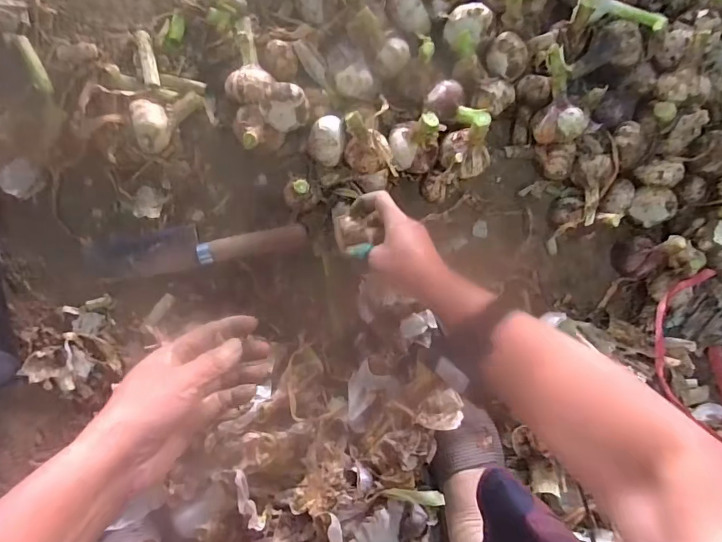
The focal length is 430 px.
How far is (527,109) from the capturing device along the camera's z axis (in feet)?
1.723

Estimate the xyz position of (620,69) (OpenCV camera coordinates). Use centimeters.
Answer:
(32.6, -25.3, 54.1)

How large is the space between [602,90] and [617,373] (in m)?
0.383

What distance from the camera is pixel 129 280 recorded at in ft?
1.602

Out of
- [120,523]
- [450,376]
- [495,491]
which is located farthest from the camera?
[120,523]

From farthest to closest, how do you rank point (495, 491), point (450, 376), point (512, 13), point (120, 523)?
point (512, 13), point (120, 523), point (450, 376), point (495, 491)

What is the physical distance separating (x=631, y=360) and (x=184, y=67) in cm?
64.0

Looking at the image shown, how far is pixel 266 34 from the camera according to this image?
493 millimetres

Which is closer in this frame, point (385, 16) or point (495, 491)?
point (495, 491)

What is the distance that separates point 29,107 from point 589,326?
690mm

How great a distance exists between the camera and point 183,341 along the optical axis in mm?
321

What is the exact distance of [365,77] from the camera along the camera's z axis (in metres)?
0.489

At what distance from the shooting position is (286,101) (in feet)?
1.468

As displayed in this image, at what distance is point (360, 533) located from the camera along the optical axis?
18.18 inches

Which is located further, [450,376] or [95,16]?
[95,16]

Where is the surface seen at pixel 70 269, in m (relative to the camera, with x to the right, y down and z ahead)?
(-0.326, -0.001, 0.484)

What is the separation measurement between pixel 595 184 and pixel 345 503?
1.527 feet

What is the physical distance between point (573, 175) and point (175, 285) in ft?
1.629

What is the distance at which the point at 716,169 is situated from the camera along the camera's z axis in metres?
0.515

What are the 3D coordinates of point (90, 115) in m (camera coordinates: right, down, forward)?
(-0.285, -0.164, 0.454)

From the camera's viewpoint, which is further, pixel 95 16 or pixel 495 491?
pixel 95 16

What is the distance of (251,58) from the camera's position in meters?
0.481

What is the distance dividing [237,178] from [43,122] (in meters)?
0.204
